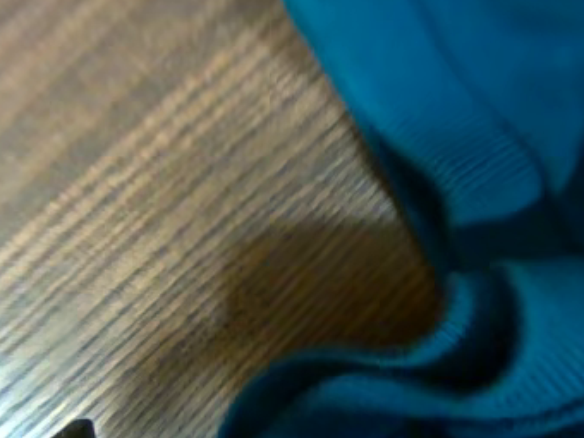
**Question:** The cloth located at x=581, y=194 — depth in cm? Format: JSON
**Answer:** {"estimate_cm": 10.5}

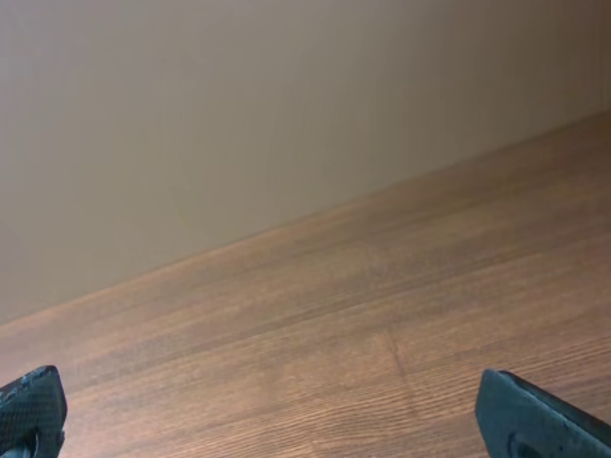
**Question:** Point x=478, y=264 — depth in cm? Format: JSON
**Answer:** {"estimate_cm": 41.6}

